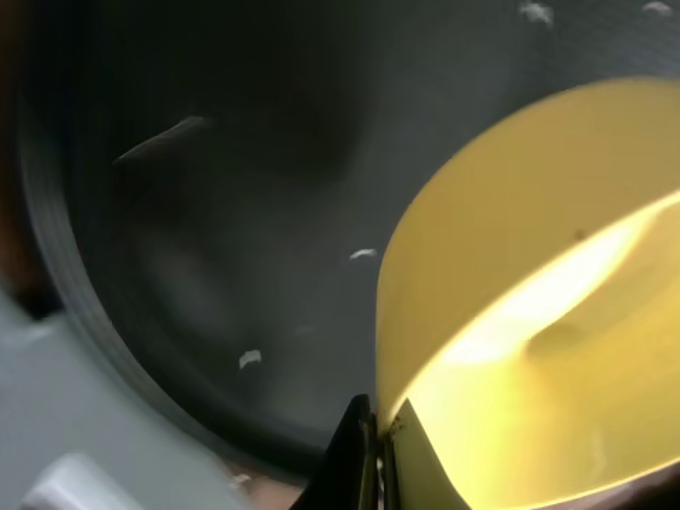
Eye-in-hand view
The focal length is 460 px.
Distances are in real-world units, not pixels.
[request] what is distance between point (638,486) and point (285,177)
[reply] About 34.1 centimetres
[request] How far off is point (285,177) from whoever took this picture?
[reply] About 21.0 centimetres
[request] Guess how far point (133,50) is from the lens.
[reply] About 18.5 centimetres
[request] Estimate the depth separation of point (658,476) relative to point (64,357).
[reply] About 11.9 centimetres
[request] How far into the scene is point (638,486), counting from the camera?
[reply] About 32.0 centimetres
